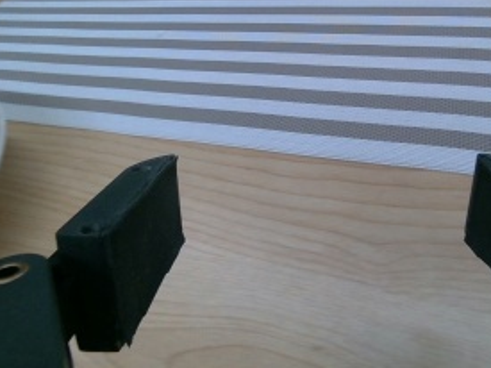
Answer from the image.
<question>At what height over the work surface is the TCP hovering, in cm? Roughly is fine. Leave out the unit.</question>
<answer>6</answer>
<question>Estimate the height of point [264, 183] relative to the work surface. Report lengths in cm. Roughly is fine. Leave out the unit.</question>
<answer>0</answer>
